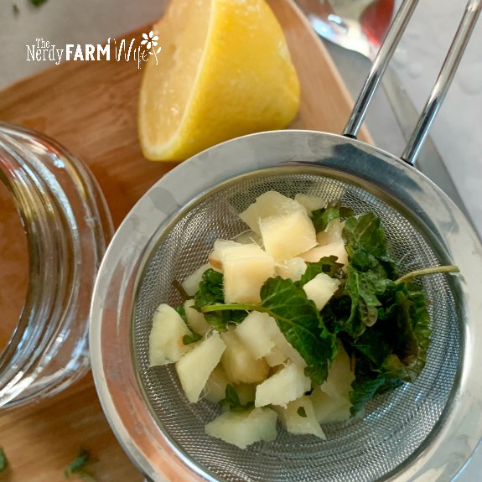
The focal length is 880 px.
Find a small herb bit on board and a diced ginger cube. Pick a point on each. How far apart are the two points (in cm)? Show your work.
Small herb bit on board: pixel (80, 466), depth: about 19.3 cm
Diced ginger cube: pixel (334, 391), depth: about 17.8 cm
Gap across the image: about 5.7 cm
Depth gap = 19.3 - 17.8 = 1.5 cm
Distance = sqrt(gap across the image^2 + depth gap^2) = sqrt(5.7^2 + 1.5^2) = 5.9 cm
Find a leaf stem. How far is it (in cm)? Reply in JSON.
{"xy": [427, 272], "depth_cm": 16.9}
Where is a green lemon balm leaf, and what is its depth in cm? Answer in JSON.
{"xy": [293, 323], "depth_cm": 16.7}
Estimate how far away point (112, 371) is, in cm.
17.8
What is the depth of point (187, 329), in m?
0.182
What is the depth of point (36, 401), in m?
0.193
